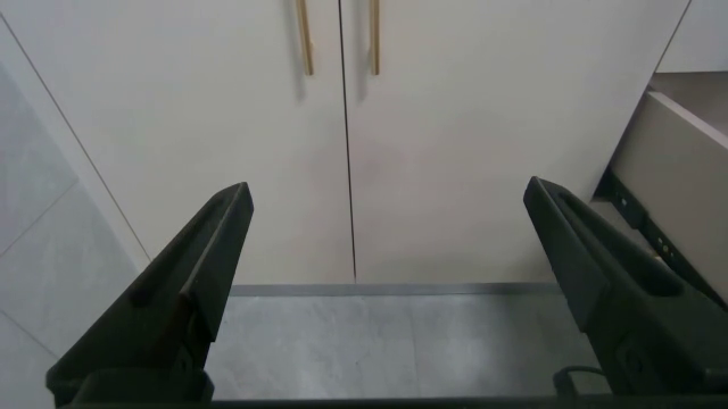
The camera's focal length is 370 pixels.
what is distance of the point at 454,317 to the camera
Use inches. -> Looks like 31.1 inches.
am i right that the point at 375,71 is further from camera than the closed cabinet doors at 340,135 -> no
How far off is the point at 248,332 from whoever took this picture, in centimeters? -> The point at 248,332 sits about 77.1 centimeters away.
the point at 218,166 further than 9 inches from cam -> yes
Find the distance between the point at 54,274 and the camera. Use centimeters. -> I'd say 53.9 centimeters.
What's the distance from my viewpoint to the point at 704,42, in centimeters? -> Roughly 45.3 centimeters from the viewpoint.
